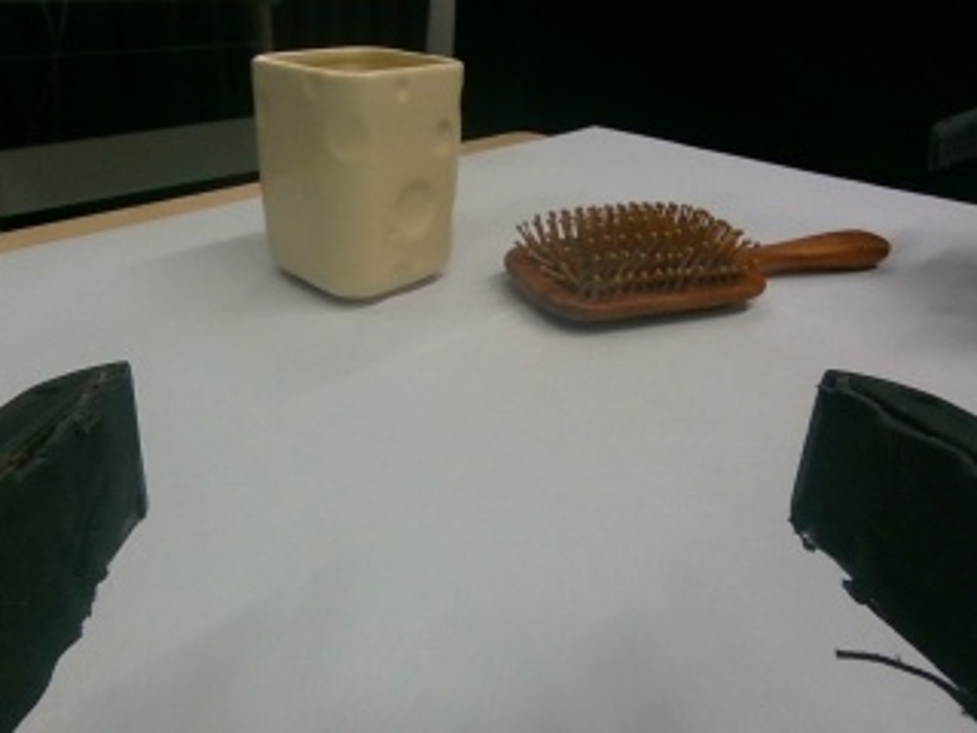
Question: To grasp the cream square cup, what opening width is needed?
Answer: approximately 9.9 cm

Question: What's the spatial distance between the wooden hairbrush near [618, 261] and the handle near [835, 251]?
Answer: approximately 15.2 cm

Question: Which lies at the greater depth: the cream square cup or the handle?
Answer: the handle

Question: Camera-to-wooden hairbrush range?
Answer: approximately 33.1 cm

